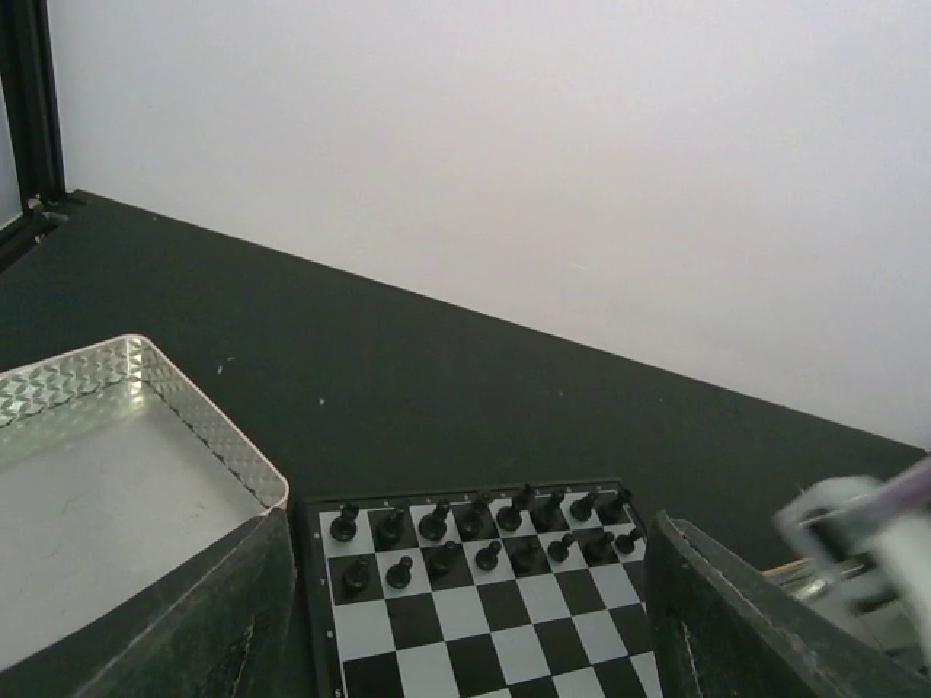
<question>From the hand camera, give the chessboard near <496, 592>'s vertical offset from the gripper centerline.
A: up 9 inches B: down 9 inches</question>
<answer>B</answer>
<question>What's the along-axis gap between the gripper tips and the chessboard near <496, 592>?
A: 8 inches B: 14 inches C: 4 inches</question>
<answer>A</answer>
<question>Is the chessboard near <496, 592> on the left or right of the gripper as seen in the photo?
A: right B: left</question>
<answer>A</answer>
